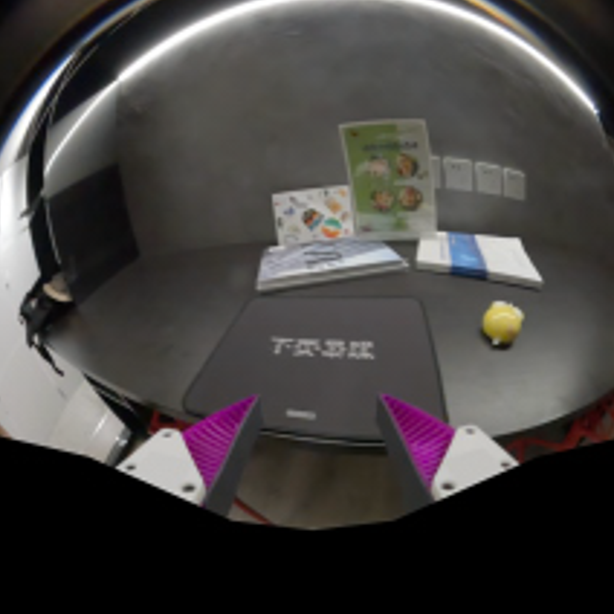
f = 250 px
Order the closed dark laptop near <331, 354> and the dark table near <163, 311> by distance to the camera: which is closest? The closed dark laptop.
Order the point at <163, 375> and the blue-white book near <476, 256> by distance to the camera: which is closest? The point at <163, 375>.
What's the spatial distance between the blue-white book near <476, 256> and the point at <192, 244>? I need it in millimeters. 887 millimeters.
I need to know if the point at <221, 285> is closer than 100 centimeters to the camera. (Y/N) Y.
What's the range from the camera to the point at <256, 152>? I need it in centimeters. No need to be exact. 63 centimeters.
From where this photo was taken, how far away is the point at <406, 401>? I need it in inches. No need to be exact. 9 inches.
